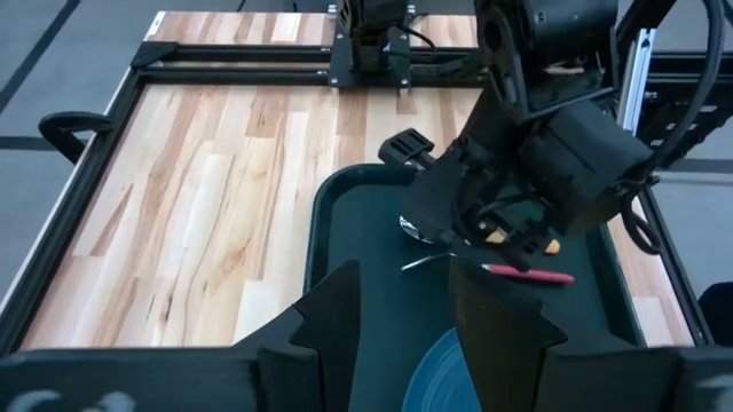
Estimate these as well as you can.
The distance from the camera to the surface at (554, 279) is 42.1 cm.
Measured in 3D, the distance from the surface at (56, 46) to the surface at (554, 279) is 273.9 cm.
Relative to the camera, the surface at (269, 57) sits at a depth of 61.1 cm.
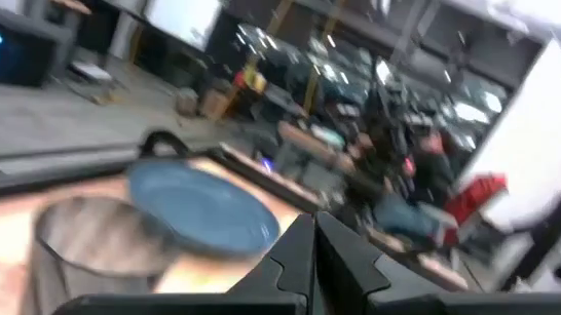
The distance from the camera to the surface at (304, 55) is 448.3 cm.
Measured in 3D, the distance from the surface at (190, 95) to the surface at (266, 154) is 247.0 cm.
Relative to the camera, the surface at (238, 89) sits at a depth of 481.9 cm.
